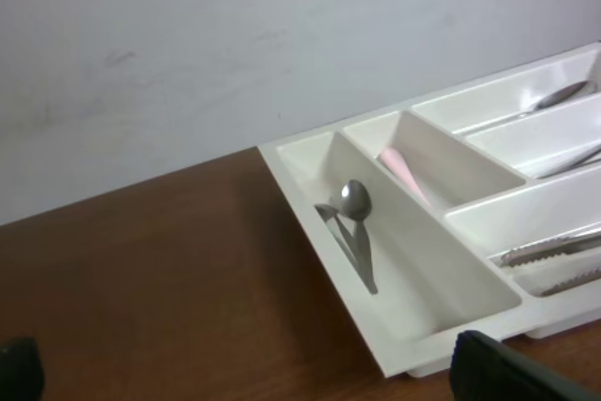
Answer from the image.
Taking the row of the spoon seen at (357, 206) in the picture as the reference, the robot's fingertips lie below it.
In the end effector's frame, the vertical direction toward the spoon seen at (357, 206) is down.
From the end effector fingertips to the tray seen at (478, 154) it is 36 cm.
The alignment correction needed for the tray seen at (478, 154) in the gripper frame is 20 cm right and 6 cm down.
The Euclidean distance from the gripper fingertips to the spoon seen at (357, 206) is 34 cm.
